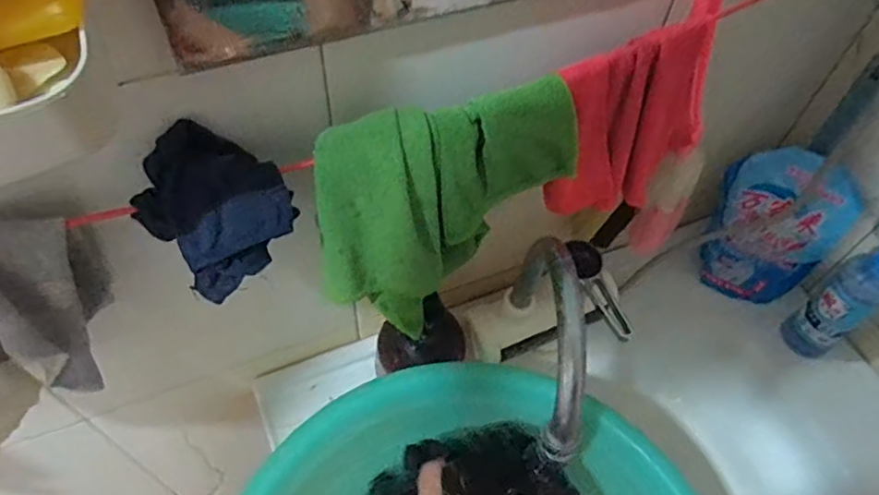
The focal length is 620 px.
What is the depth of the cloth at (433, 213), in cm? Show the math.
Endpoints: (313, 173), (574, 173)
True span ≈ 16.9 cm
Apparent span = 574 - 313 = 261 px
Distance from the camera = focal length × true span / apparent span = 620 × 16.9 / 261 = 40.1 cm
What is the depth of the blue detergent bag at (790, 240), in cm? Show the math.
Endpoints: (707, 223), (856, 223)
True span ≈ 15.5 cm
Apparent span = 856 - 707 = 149 px
Distance from the camera = focal length × true span / apparent span = 620 × 15.5 / 149 = 64.5 cm
